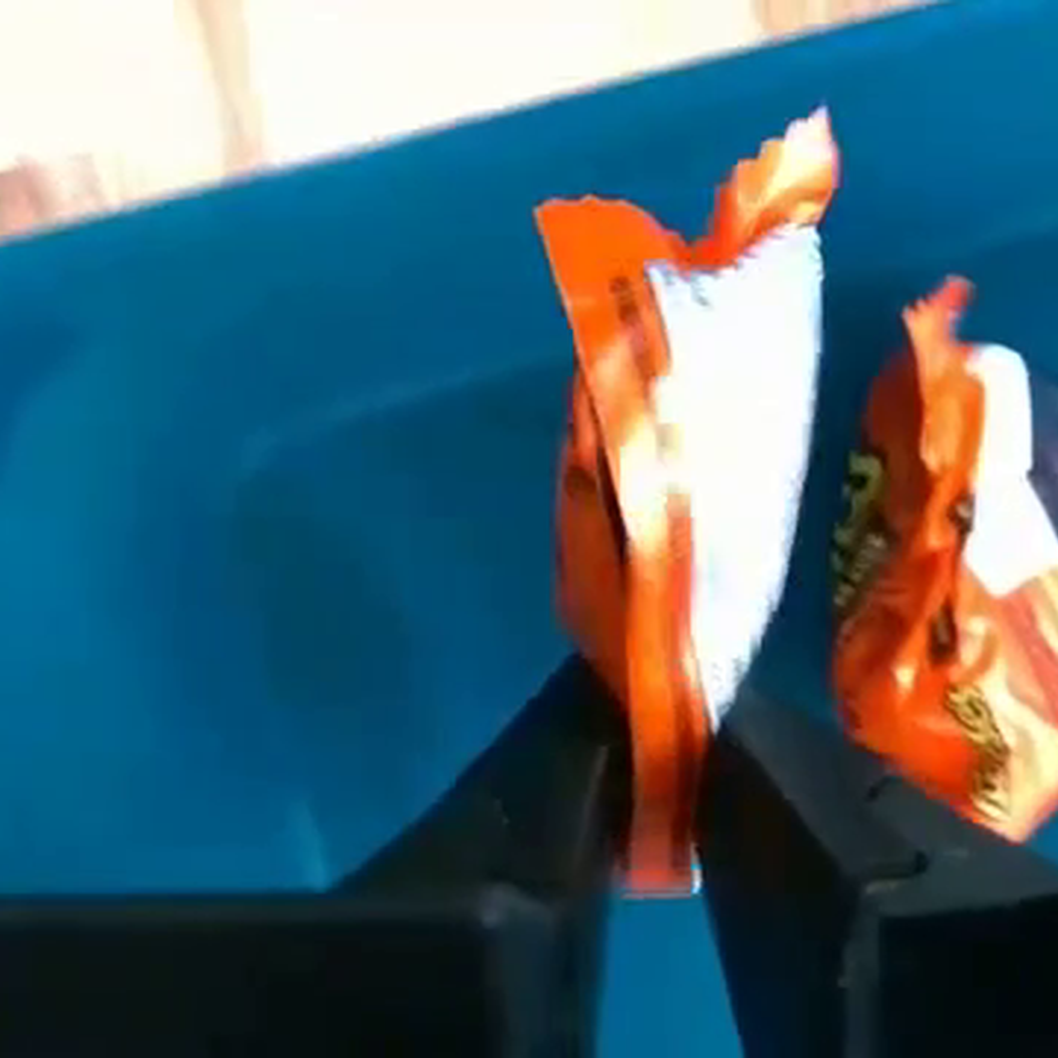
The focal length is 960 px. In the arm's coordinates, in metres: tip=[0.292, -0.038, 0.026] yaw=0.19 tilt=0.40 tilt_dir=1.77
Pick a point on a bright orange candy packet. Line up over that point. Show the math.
Bright orange candy packet: pixel (683, 442)
Spot straight below the gripper: (639, 660)
Gap right in the picture: about 0.000 m
Gap up in the picture: about 0.025 m
Picture right, in the arm's axes = (cos(yaw), sin(yaw)) = (cos(0.19), sin(0.19)) = (0.982, 0.189)
Picture up, in the arm's axes = (-sin(yaw), cos(yaw)) = (-0.189, 0.982)
Move = gap right * picture right + gap up * picture up = 0.000 * (0.982, 0.189) + 0.025 * (-0.189, 0.982) = (-0.005, 0.025) m
Goal = tip + move = (0.292, -0.038) + (-0.005, 0.025) = (0.287, -0.013) m
Distance to move = sqrt((-0.005)^2 + 0.025^2) = 0.025 m
Lined up to begin with (within 0.02 m)? 0.025 >= 0.02, so no
